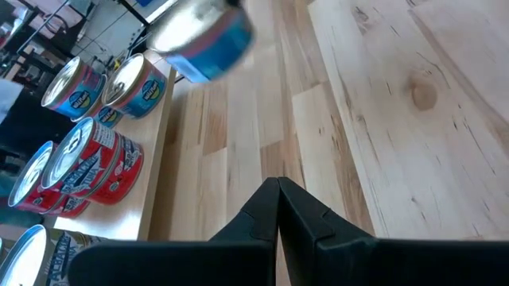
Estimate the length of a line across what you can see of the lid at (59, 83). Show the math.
Physical size ≈ 8.4 cm
Edges: (44, 106), (78, 57)
Size in the image = sqrt((78 - 44)^2 + (106 - 57)^2) = 60 px
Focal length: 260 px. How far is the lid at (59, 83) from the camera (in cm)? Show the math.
Depth = focal length * physical size / size in the image = 260 * 8.4 / 60 = 36.4 cm
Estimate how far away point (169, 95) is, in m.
0.361
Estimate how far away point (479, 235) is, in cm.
14.9
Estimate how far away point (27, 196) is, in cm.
28.7
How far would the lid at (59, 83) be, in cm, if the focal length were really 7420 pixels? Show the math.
Depth = focal length * physical size / size in the image = 7420 * 8.4 / 60 = 1038.8 cm
